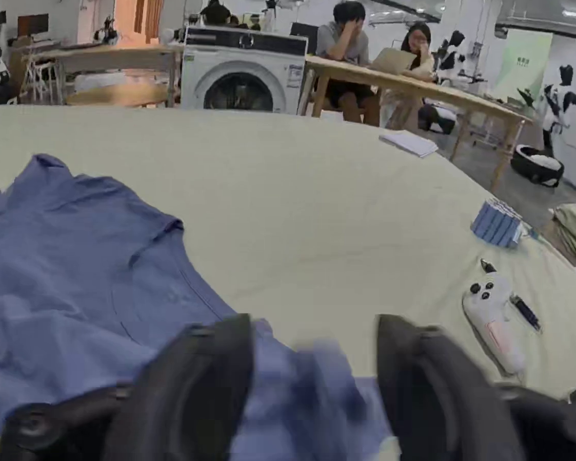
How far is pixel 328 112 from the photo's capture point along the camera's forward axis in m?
2.056

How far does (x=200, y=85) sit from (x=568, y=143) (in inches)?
173.02

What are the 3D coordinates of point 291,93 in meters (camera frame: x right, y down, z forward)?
(0.010, -0.665, 1.317)

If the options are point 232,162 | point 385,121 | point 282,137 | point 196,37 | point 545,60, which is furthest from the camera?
point 545,60

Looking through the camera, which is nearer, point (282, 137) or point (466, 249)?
point (466, 249)

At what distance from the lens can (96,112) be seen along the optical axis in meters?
0.743

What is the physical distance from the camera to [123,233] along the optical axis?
32.1cm

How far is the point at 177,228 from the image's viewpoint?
344 mm

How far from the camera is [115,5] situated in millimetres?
4082

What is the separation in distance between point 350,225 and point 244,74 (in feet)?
3.697

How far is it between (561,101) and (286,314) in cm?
388.0

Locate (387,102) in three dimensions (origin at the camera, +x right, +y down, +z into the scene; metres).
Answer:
(0.805, -1.028, 2.116)

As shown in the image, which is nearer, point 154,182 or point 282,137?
point 154,182

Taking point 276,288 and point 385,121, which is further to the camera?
point 385,121

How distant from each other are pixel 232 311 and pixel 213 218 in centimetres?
16.6

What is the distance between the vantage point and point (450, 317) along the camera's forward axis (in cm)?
29.7

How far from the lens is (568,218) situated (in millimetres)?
904

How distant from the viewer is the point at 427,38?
1799 mm

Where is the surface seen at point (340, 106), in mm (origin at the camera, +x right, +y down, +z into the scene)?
(378, -906, 1977)

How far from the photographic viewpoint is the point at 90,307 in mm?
239

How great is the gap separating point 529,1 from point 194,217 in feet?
32.554

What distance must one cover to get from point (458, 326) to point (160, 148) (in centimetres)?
61.1

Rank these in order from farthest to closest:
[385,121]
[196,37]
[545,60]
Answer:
[545,60]
[385,121]
[196,37]
